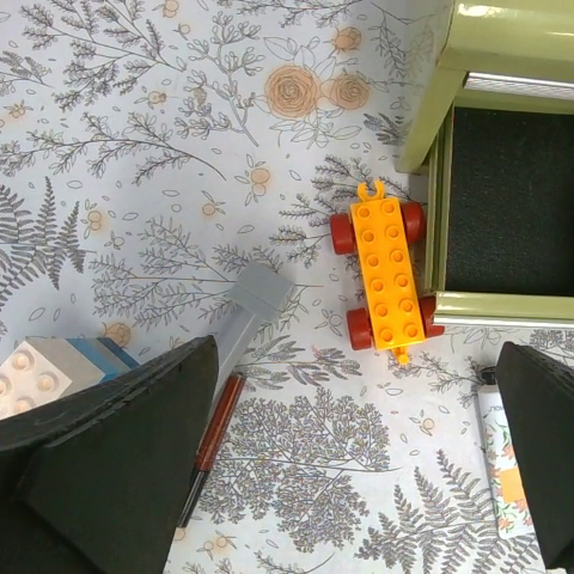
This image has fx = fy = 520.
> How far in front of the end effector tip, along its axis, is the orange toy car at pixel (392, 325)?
~0.111 m
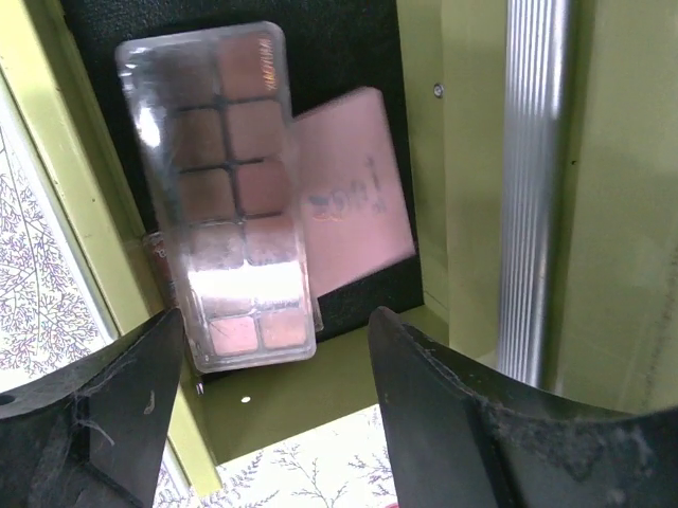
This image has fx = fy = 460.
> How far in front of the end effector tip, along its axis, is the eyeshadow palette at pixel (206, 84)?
~0.057 m
